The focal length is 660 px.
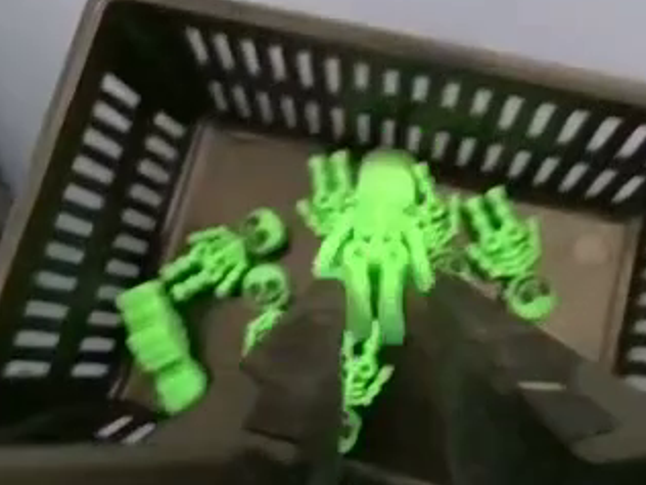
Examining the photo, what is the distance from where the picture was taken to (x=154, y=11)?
0.15 m

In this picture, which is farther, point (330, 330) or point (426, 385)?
point (426, 385)

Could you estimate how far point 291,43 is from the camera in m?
0.15

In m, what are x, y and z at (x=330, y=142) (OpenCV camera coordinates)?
(0.002, -0.028, 0.186)

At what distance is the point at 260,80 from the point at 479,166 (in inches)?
2.44

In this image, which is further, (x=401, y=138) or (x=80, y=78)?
(x=401, y=138)

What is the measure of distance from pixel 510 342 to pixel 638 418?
19 mm

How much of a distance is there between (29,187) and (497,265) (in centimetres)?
11.3

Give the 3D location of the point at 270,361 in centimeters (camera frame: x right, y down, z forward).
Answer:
(-0.6, 1.3, 7.6)

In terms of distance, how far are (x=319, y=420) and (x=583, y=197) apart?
0.430 ft

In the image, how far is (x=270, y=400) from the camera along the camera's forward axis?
0.220 ft

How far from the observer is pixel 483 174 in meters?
0.18

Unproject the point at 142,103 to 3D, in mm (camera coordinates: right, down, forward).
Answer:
(-46, -36, 168)

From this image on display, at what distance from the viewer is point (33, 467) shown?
0.04m

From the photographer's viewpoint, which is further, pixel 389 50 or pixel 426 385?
pixel 426 385

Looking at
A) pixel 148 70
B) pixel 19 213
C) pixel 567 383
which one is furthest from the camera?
pixel 148 70

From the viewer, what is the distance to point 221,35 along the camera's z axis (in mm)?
152

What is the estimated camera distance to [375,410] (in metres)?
0.17

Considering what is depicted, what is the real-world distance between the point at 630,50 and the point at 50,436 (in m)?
0.18

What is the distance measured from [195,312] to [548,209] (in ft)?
0.33

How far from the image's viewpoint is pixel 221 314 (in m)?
0.18

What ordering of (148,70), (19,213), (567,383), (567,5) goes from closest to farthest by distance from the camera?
(567,383)
(19,213)
(148,70)
(567,5)

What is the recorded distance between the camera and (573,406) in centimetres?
6.6
